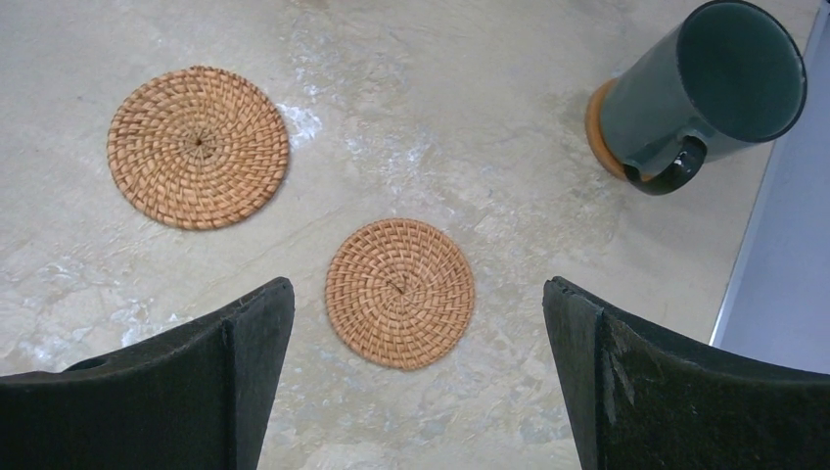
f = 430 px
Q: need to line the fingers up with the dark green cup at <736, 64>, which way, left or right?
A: Right.
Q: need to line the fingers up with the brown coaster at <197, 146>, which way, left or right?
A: Left.
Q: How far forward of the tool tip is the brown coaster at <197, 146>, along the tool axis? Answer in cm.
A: 13.3 cm.
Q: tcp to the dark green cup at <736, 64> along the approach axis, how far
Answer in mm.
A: 189 mm.
